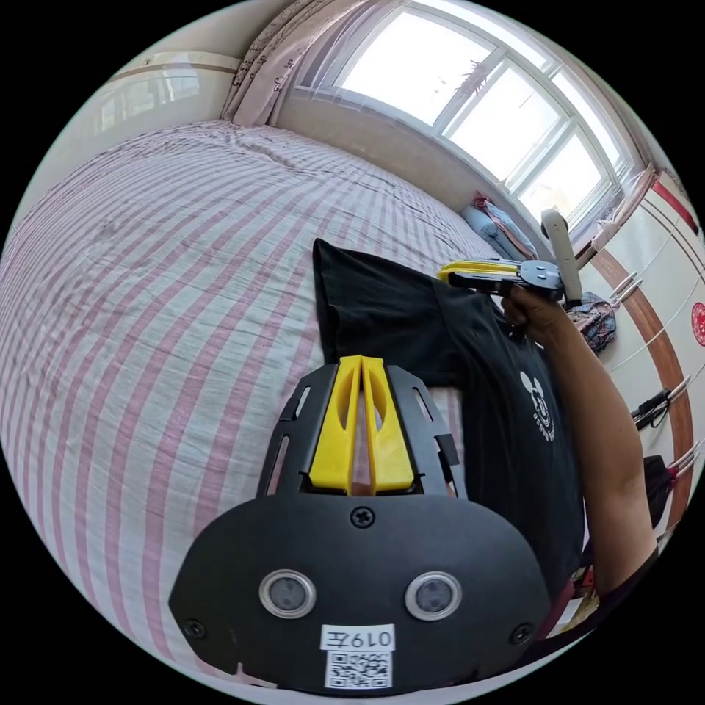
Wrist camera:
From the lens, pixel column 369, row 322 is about twenty-three centimetres away.
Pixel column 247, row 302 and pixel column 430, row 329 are twenty-three centimetres apart.
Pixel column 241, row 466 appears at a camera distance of eleven centimetres.
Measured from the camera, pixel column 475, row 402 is twenty-three centimetres away.
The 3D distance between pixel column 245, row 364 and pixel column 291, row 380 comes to four centimetres.
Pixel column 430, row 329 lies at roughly twenty-eight centimetres from the camera.
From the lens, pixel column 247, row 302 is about eighteen centimetres away.
